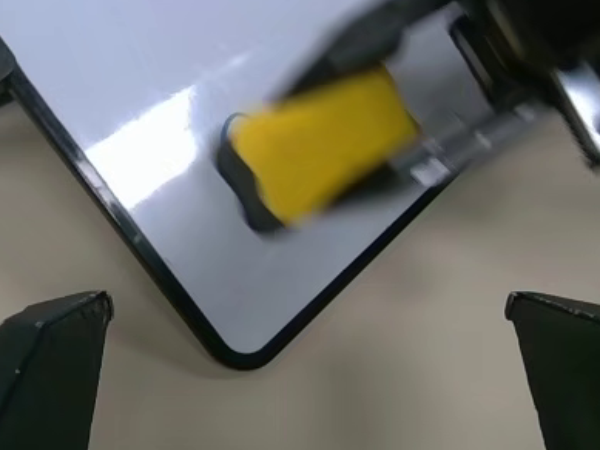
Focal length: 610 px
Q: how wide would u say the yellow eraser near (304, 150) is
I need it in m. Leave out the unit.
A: 0.032
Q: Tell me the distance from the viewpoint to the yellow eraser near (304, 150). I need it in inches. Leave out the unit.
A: 7.0
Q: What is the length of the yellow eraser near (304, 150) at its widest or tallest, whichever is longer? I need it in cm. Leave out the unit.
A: 5.7
